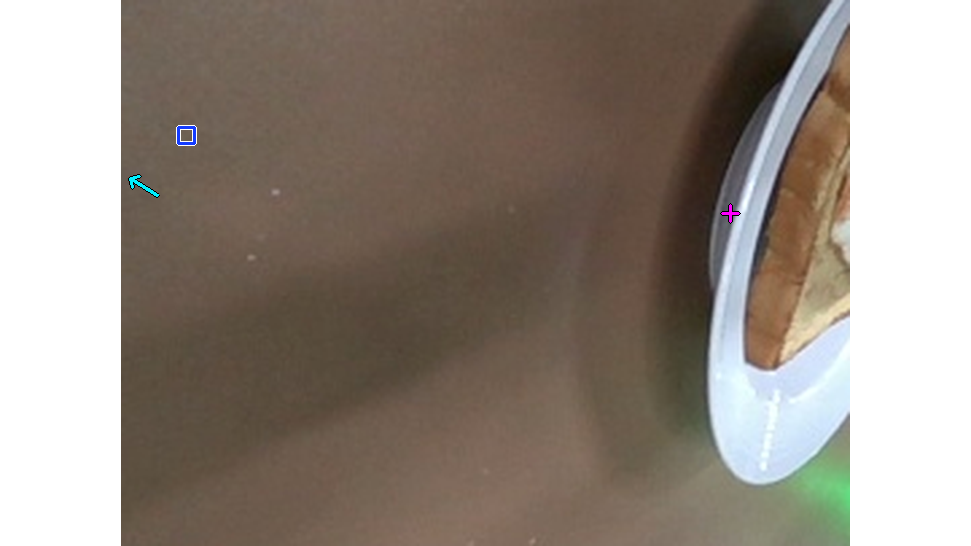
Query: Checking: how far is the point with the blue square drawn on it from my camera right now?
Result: The camera is separated from the point with the blue square drawn on it by 19.8 cm.
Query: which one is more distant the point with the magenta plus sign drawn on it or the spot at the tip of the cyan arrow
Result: Ranking the point with the magenta plus sign drawn on it and the spot at the tip of the cyan arrow by depth, the farther comes out as the point with the magenta plus sign drawn on it.
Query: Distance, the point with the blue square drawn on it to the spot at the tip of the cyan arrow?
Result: In the real scene, the point with the blue square drawn on it and the spot at the tip of the cyan arrow are separated by 1.3 cm, point to point.
